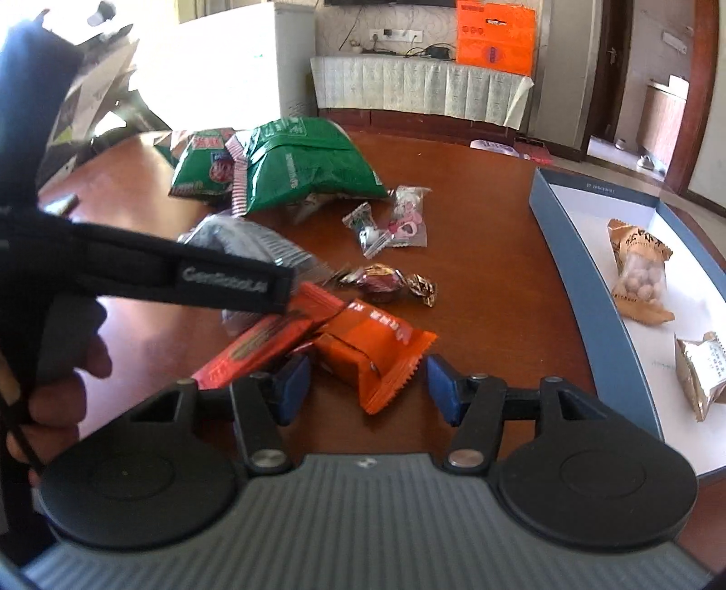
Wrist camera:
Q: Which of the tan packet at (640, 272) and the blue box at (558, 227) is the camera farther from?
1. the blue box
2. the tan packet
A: 1
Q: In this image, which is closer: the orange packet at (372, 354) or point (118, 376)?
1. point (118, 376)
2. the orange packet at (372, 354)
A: 2
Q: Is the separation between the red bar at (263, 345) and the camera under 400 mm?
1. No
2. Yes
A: 2
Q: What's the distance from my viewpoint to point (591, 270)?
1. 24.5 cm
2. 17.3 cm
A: 2
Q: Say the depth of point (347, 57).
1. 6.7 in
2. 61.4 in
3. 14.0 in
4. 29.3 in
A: 2
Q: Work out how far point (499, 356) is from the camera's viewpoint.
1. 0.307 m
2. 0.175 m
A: 2
